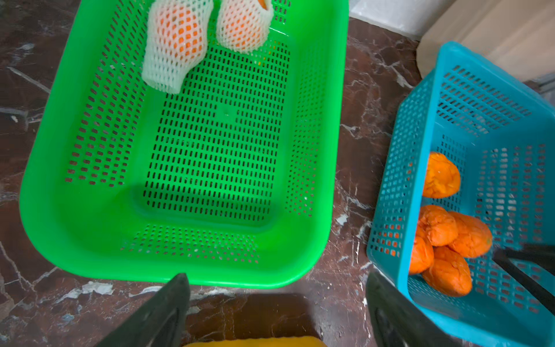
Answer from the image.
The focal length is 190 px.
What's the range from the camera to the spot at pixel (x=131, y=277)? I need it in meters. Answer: I'd estimate 0.160 m.
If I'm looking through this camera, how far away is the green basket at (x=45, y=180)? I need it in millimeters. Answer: I'd say 153 mm.
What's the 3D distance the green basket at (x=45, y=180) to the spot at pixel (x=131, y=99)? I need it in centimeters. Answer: That's roughly 11.8 cm.
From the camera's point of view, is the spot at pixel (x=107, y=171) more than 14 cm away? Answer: yes
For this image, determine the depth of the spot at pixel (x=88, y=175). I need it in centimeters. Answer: The camera is 18.8 cm from the spot at pixel (x=88, y=175).
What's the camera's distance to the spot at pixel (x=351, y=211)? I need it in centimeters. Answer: I'd say 32.2 cm.
